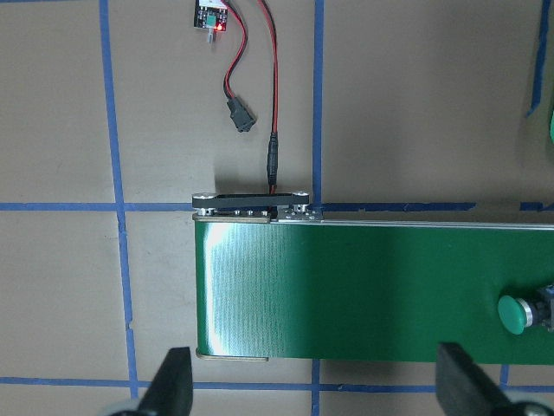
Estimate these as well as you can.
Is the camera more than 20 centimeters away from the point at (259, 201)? yep
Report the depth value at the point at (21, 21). 45 centimeters
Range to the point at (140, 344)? 52 centimeters
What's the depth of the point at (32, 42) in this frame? 45 centimeters
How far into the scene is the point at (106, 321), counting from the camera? 51 centimeters
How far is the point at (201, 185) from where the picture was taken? 48 centimeters
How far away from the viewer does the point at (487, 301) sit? 42 centimeters
